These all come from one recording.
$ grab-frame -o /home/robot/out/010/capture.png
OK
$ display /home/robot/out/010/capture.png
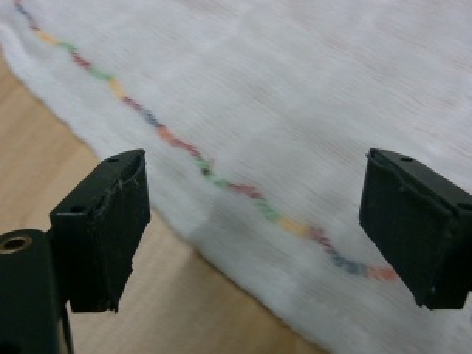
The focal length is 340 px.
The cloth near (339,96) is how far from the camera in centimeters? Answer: Approximately 13.8 centimeters.
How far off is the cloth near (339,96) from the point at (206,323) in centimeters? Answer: Approximately 10.1 centimeters.
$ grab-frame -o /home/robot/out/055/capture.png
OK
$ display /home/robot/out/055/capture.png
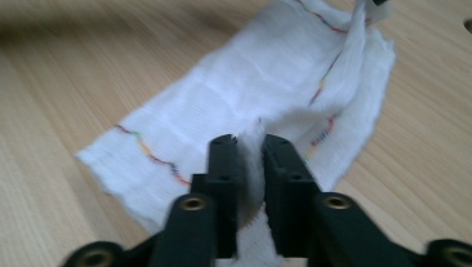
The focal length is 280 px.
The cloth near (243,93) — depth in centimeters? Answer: Approximately 21.7 centimeters.
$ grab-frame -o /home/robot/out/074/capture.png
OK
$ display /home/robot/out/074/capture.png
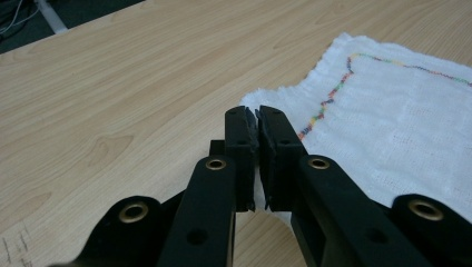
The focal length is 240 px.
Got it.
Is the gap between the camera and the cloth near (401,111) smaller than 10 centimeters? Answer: No.
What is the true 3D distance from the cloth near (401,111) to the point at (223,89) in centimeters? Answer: Approximately 16.4 centimeters.
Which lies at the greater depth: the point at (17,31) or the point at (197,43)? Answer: The point at (17,31).
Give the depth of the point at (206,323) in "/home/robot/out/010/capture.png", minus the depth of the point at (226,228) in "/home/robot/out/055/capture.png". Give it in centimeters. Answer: 4.0 centimeters.
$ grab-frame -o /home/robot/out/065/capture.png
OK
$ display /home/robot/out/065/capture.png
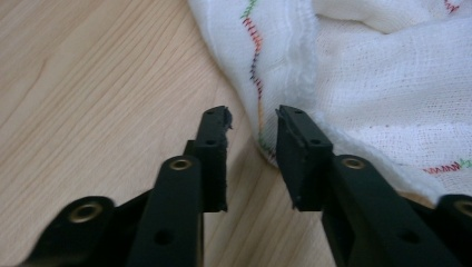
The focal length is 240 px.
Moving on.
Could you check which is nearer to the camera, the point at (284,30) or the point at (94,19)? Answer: The point at (284,30).
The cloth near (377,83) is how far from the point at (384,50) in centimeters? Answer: Approximately 1.6 centimeters.
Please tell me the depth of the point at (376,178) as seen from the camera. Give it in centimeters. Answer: Approximately 6.3 centimeters.
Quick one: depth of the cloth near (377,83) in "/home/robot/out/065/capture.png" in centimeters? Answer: Approximately 9.7 centimeters.
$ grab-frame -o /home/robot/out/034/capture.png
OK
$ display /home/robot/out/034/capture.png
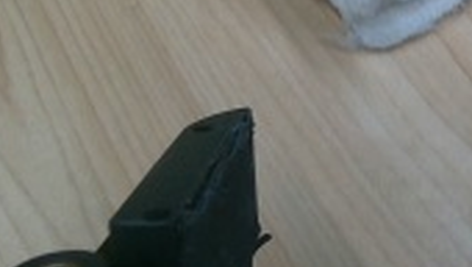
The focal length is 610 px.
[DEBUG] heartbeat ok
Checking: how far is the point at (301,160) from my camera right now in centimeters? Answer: Approximately 15.5 centimeters.
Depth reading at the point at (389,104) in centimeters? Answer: Approximately 16.0 centimeters.
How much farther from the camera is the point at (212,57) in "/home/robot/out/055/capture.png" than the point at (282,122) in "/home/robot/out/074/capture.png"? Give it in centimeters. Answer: 13.8 centimeters.
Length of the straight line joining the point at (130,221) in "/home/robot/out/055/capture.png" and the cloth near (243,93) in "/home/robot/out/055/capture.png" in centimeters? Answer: Approximately 12.0 centimeters.
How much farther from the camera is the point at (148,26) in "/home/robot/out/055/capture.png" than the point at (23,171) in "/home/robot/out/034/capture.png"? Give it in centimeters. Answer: 10.1 centimeters.
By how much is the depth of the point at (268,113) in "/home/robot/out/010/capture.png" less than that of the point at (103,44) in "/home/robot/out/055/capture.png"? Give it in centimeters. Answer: 9.4 centimeters.
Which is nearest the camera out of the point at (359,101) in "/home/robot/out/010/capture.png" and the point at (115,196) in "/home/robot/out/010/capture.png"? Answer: The point at (115,196) in "/home/robot/out/010/capture.png".
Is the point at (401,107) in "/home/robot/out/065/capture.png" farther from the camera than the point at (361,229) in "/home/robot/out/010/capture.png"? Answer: No.
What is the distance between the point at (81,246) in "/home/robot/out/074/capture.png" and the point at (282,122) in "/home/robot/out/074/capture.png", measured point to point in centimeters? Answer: Approximately 14.4 centimeters.
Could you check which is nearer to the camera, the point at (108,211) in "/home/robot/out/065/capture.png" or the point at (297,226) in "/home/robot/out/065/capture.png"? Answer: The point at (108,211) in "/home/robot/out/065/capture.png".
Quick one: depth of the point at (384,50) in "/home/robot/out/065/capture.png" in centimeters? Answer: Approximately 10.1 centimeters.
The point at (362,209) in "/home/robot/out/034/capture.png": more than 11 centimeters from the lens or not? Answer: Yes.
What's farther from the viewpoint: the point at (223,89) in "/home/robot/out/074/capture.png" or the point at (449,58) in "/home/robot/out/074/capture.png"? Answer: The point at (449,58) in "/home/robot/out/074/capture.png".
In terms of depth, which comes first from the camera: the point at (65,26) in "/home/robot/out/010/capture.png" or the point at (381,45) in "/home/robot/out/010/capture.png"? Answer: The point at (381,45) in "/home/robot/out/010/capture.png".
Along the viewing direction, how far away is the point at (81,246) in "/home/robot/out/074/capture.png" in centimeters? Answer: Approximately 14.7 centimeters.
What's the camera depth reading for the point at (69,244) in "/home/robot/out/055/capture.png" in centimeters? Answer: Approximately 14.2 centimeters.
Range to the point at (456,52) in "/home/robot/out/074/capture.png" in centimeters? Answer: Approximately 27.2 centimeters.
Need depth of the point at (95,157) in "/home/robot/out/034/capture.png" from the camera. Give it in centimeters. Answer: Approximately 15.6 centimeters.
